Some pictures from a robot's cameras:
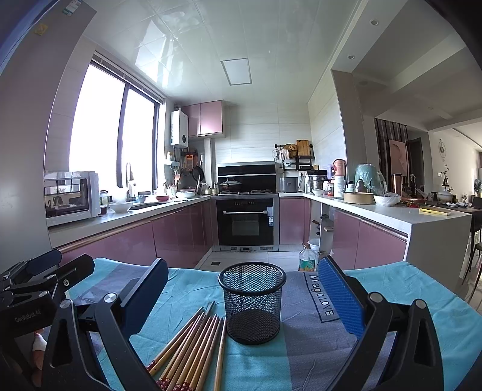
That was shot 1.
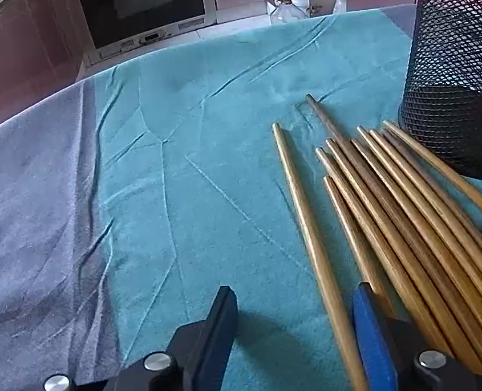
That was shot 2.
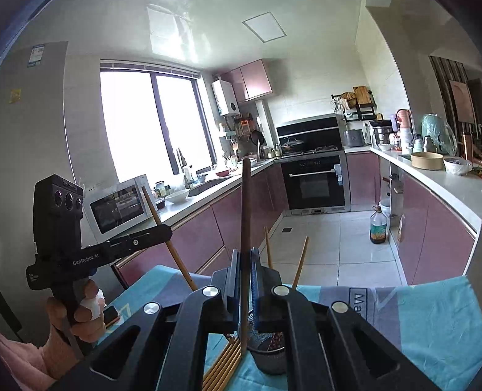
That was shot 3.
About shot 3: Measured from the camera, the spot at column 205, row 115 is 224 centimetres away.
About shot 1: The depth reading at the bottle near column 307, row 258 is 160 centimetres.
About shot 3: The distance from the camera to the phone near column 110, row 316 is 33 centimetres.
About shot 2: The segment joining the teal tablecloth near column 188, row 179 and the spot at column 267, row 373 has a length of 9 centimetres.
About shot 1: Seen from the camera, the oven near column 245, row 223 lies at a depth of 234 centimetres.
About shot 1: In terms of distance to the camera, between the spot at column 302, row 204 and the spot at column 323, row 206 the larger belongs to the spot at column 302, row 204.
